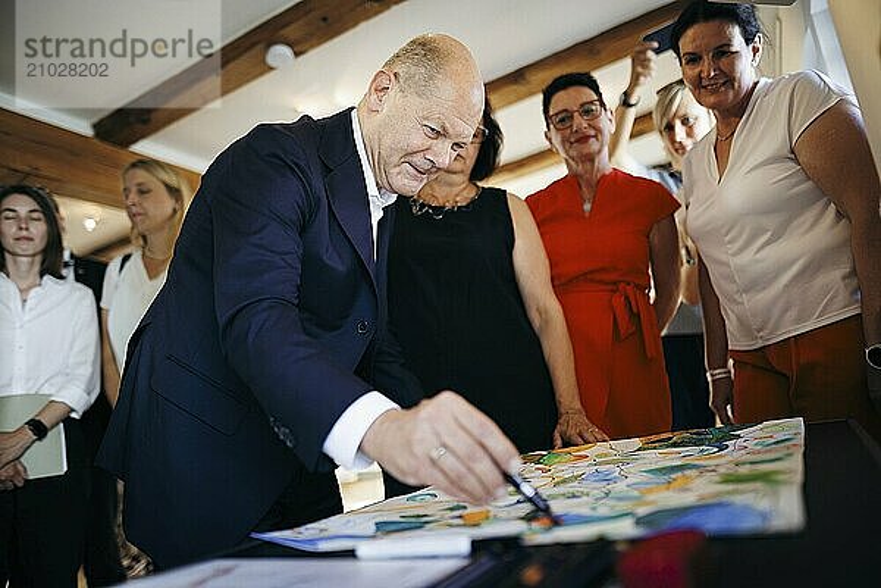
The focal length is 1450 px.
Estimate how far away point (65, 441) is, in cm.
389.0
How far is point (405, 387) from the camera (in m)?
2.595
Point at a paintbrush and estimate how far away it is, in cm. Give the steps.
Location: (530, 494)
Edges: (504, 472), (555, 519)
Size in the image = √((555 − 504)² + (519 − 472)²) = 69 px
Real size ≈ 9.1 cm
Distance from the camera = focal length × real size ÷ size in the image = 1450 × 9.1 ÷ 69 = 191.2 cm
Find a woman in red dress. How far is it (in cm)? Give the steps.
Location: (607, 262)
Edges: (574, 74), (639, 432)
Size in the image = √((639 − 574)² + (432 − 74)²) = 364 px
Real size ≈ 84.5 cm
Distance from the camera = focal length × real size ÷ size in the image = 1450 × 84.5 ÷ 364 = 336.6 cm
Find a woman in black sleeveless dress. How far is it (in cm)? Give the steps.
Location: (483, 302)
Edges: (436, 178), (539, 449)
Size in the image = √((539 − 436)² + (449 − 178)²) = 290 px
Real size ≈ 62.4 cm
Distance from the camera = focal length × real size ÷ size in the image = 1450 × 62.4 ÷ 290 = 312.0 cm
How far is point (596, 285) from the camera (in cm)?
335.3
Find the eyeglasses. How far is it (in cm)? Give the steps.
Location: (570, 115)
Edges: (551, 124), (604, 105)
Size in the image = √((604 − 551)² + (124 − 105)²) = 56 px
Real size ≈ 13.6 cm
Distance from the camera = focal length × real size ÷ size in the image = 1450 × 13.6 ÷ 56 = 352.1 cm
